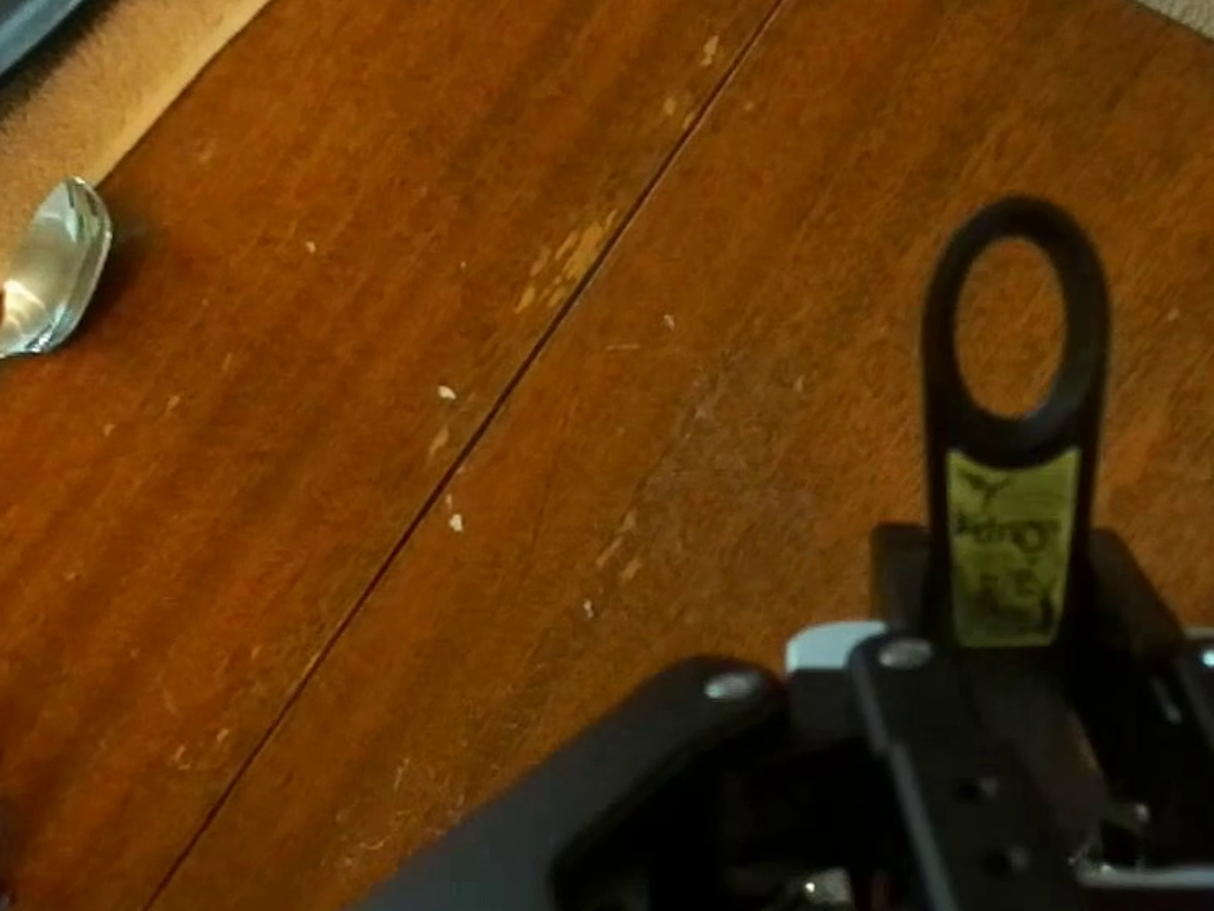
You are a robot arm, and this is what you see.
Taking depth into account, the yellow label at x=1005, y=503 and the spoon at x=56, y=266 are 36 centimetres apart.
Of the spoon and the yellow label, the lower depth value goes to the yellow label.
